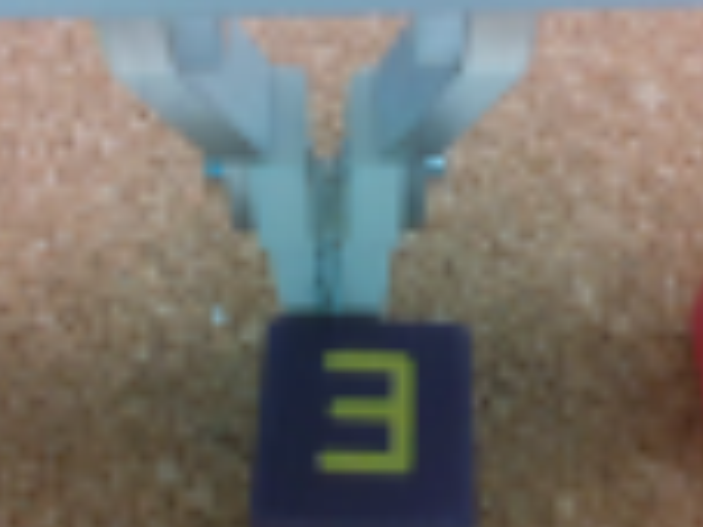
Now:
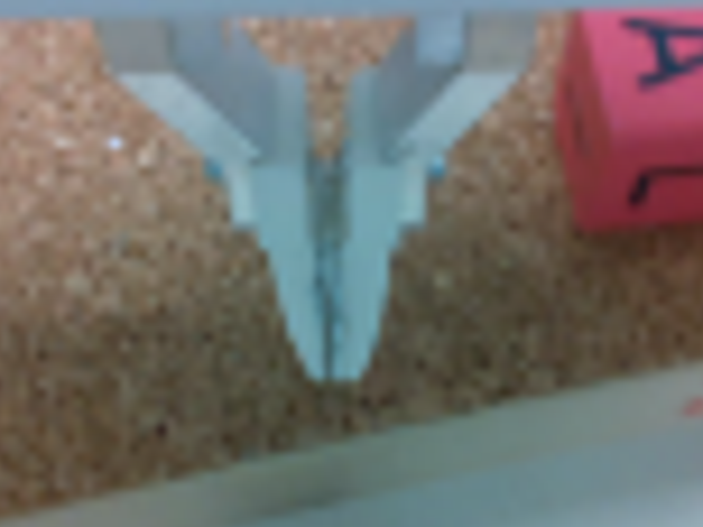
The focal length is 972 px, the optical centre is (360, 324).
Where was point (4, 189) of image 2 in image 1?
[100, 360]
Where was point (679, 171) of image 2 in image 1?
out of view
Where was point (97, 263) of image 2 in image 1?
[192, 453]
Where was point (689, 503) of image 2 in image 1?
out of view
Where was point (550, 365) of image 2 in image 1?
out of view
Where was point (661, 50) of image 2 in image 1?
out of view
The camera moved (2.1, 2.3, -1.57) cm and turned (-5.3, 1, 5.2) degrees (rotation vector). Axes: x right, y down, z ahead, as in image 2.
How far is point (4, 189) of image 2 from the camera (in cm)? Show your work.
In image 1: (100, 360)
Lens distortion: small
Without the rotation = (100, 360) rotated by (5.3, -1, -5.2) degrees = (82, 294)
Shift in y = 294 - 189 = 105 px
Pixels from centre = 294 - 324 = -30 px
Depth = (focal length · move down - pixels from centre · move ahead) / shift = (972 · 2.3 - (-30) · (-1.57)) / 105 = (2235.6 - 47.1) / 105 = 2188.5 / 105 = 20.8 cm
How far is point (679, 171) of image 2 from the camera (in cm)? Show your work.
In image 1: out of view, so can't triangulate
Depth ≈ 18.5 cm
